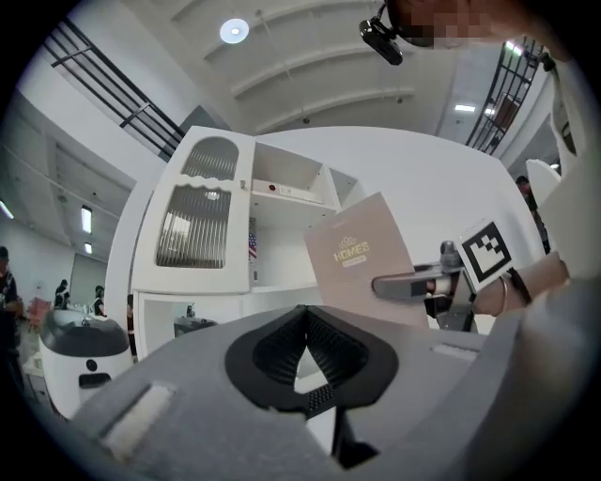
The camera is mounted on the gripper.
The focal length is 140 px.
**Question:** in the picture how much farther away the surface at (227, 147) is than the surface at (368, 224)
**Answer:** 252 mm.

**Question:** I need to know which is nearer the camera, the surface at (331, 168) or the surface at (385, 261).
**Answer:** The surface at (385, 261).

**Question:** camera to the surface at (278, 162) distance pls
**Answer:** 703 mm.

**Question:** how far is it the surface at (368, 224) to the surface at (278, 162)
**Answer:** 659 mm.

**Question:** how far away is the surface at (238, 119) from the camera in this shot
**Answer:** 2917 mm.

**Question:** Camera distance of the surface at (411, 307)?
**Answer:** 172 mm.

